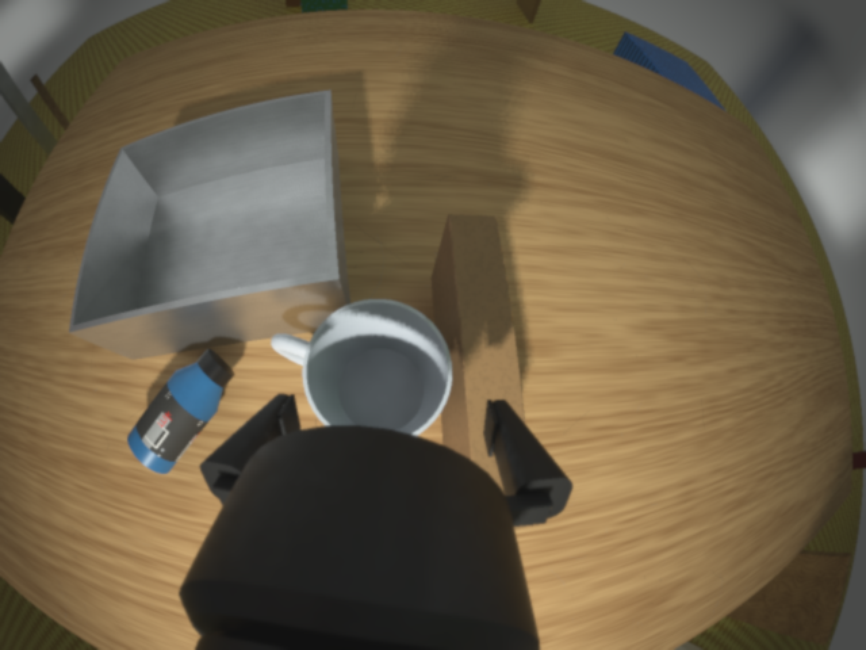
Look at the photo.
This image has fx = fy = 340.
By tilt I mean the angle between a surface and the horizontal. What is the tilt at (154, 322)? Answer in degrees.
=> 90°
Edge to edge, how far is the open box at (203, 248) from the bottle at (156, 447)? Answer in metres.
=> 0.01 metres
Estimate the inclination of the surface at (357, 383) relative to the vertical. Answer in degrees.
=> 90°
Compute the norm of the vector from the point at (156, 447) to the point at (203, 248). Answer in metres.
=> 0.19 metres
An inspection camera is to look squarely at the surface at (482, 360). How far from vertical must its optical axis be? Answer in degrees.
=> 0°
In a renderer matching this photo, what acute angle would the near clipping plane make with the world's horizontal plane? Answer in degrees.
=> 19°
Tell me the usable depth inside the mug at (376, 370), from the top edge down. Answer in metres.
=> 0.09 metres
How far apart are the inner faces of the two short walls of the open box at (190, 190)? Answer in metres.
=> 0.21 metres
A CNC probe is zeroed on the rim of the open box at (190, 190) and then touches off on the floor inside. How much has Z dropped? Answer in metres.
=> 0.08 metres
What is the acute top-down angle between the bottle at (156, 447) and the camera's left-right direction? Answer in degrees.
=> 51°
